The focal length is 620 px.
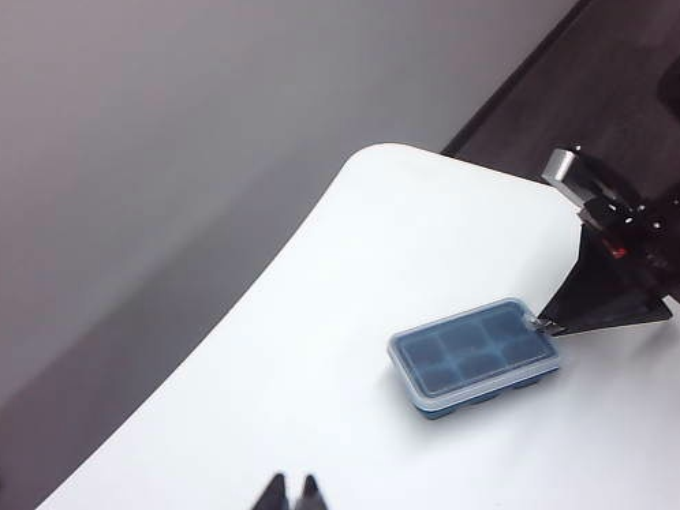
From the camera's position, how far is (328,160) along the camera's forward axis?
4.051 ft

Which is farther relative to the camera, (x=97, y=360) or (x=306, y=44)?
(x=306, y=44)

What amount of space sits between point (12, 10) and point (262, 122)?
0.44 metres

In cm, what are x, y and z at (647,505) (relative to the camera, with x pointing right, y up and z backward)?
(19.4, -15.8, -39.0)

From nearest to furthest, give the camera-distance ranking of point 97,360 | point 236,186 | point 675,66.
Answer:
point 675,66 < point 97,360 < point 236,186

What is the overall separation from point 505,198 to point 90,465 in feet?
1.42

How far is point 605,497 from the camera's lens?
1.298 feet

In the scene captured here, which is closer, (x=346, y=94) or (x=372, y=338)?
(x=372, y=338)

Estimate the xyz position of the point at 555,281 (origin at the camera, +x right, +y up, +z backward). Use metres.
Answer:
(0.185, -0.023, -0.532)

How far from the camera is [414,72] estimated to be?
4.625 feet

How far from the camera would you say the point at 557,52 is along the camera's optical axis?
2.19 metres

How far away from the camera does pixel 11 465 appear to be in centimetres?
83.8

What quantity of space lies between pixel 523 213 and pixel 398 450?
0.911ft

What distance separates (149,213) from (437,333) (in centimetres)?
55.8

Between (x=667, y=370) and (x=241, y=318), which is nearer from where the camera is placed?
(x=667, y=370)

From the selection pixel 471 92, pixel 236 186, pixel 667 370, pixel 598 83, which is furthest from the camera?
pixel 598 83

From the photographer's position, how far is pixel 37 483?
0.89 m

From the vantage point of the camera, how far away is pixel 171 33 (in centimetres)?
80.5

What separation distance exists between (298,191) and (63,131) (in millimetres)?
516

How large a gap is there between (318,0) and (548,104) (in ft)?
3.89

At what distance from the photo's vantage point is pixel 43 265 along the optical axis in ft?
2.53

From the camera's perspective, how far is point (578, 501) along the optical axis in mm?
395

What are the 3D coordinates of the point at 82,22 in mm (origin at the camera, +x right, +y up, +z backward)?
(-287, 260, -699)
